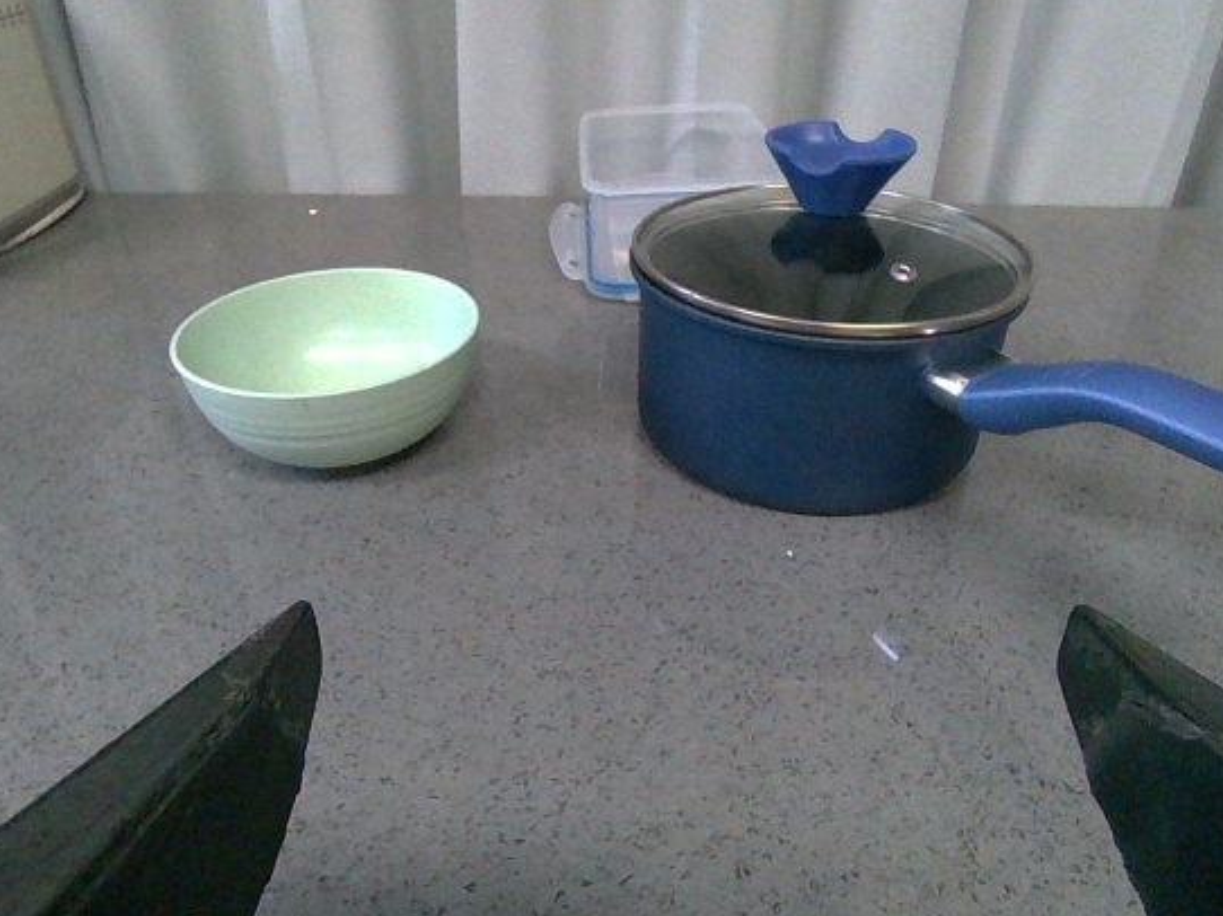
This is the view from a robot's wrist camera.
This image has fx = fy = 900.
Can you tell whether the blue handle at (836,172) is broader than 0.8 inches? Write 1 for yes and 0 for no.
1

How much distance separates the camera from the blue handle at (836,172)?
Around 13.7 inches.

